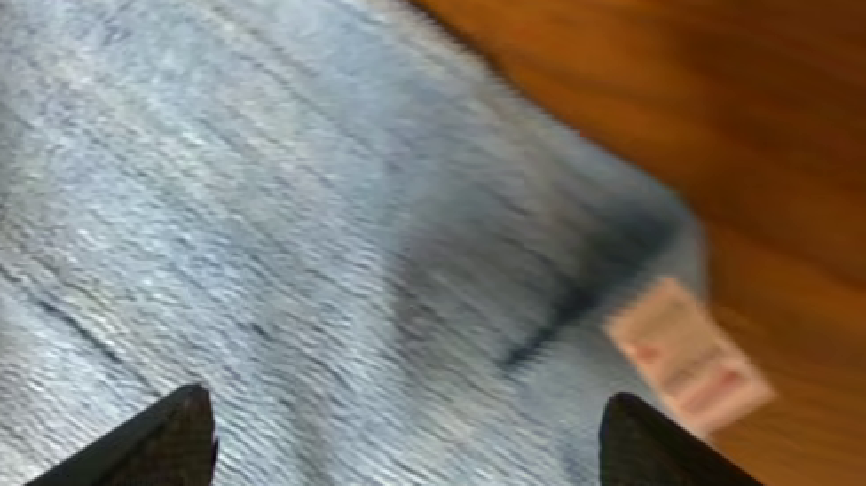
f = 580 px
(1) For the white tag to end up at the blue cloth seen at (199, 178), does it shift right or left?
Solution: Left
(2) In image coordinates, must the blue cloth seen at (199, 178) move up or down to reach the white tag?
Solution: Down
